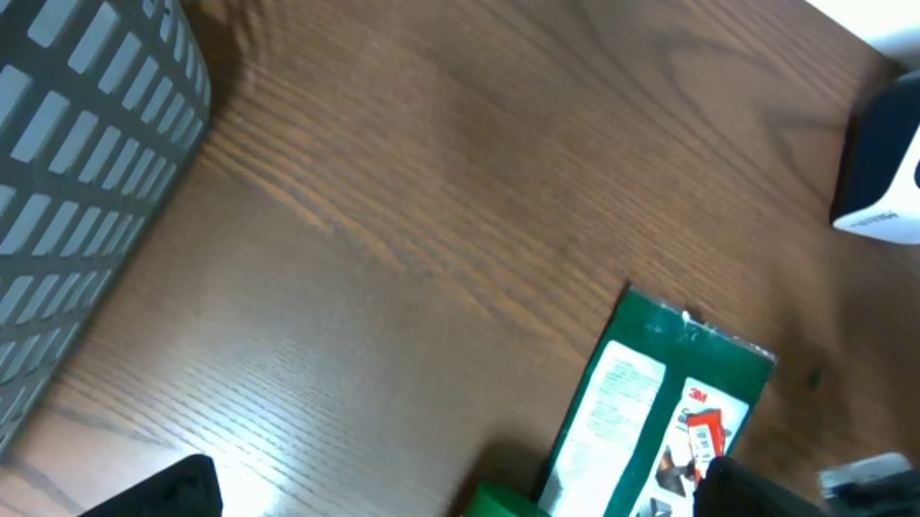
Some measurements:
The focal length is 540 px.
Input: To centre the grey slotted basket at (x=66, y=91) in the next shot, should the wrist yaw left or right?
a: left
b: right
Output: a
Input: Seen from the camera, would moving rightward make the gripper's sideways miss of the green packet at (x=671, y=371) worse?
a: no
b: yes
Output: a
